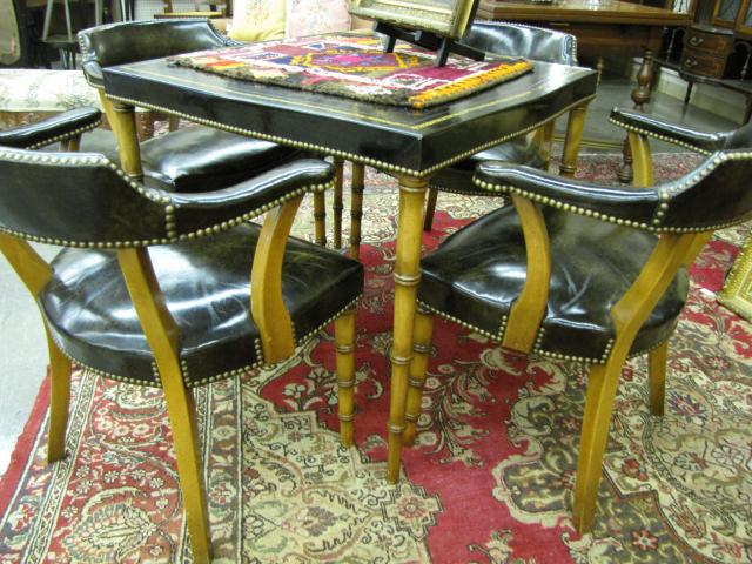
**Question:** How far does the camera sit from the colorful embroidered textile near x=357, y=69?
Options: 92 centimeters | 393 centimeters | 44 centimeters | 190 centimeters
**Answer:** 190 centimeters

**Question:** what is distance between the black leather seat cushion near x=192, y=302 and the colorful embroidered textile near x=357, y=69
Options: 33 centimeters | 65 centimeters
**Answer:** 65 centimeters

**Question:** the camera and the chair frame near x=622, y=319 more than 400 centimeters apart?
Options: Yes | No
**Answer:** No

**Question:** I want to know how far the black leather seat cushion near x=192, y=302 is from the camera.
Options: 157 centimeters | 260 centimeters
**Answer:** 157 centimeters

